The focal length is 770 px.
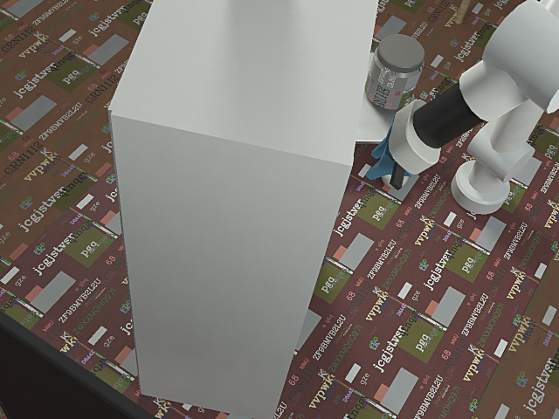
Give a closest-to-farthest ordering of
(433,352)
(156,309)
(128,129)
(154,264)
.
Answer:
(128,129)
(154,264)
(156,309)
(433,352)

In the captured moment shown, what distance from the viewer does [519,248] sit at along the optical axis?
121.3 centimetres

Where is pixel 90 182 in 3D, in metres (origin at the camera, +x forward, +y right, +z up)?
(2.292, -0.566, 0.080)

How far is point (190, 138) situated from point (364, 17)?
0.631 ft

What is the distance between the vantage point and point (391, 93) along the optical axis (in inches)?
47.96

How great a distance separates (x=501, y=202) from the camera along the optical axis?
4.015 feet

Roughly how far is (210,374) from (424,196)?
51.1cm

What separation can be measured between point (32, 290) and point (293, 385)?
0.391m

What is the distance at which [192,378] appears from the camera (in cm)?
93.5

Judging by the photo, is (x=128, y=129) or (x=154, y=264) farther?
(x=154, y=264)

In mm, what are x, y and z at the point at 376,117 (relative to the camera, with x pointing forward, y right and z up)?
(1243, 157, 150)

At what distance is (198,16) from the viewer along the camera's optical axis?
0.617 metres

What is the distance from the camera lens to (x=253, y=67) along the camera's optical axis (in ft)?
1.941

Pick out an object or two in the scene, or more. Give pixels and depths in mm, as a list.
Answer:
- jar [395, 72]: 1186 mm

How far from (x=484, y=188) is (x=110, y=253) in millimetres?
588

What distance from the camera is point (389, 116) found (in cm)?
124.8

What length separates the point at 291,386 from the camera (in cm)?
104.3

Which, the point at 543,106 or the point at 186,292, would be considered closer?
the point at 543,106
